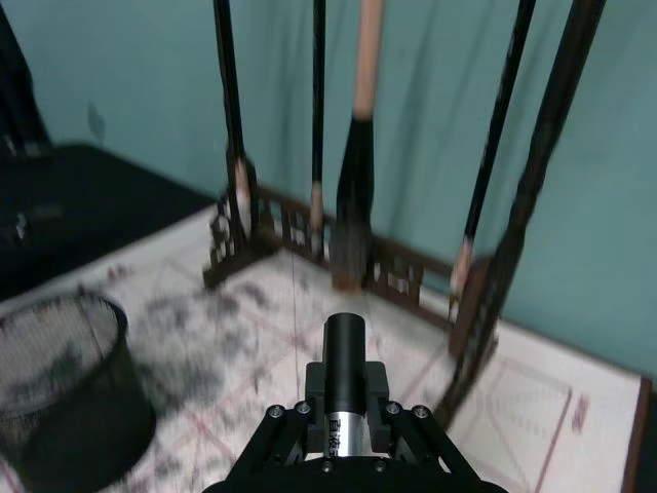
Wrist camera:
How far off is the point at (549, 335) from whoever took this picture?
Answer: approximately 38.1cm
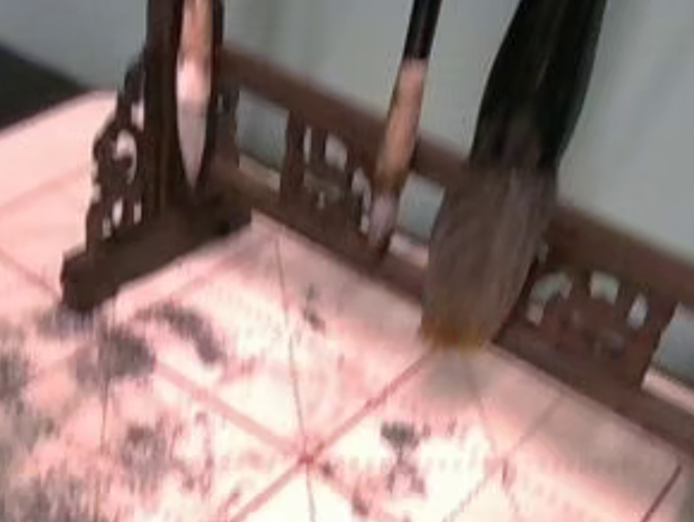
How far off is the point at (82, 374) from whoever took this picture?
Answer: approximately 34.9cm
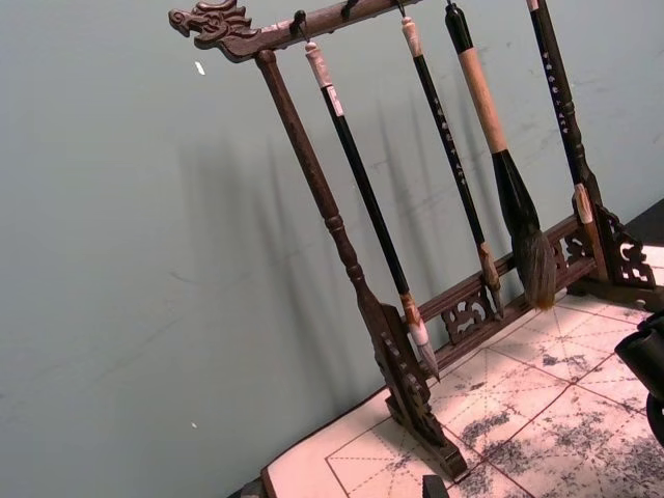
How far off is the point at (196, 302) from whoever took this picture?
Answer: approximately 37.1cm
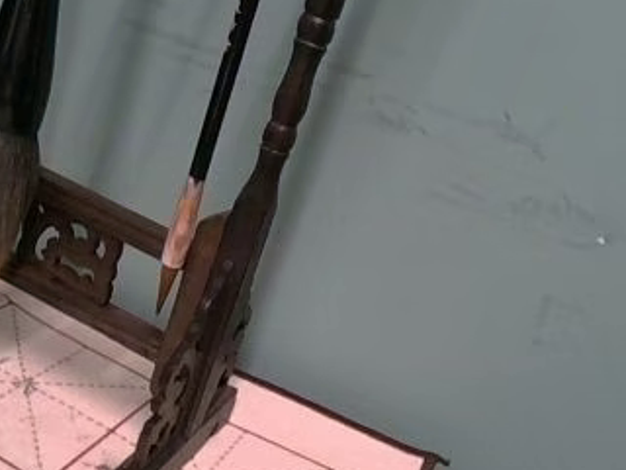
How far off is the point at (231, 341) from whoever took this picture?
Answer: approximately 34.2cm
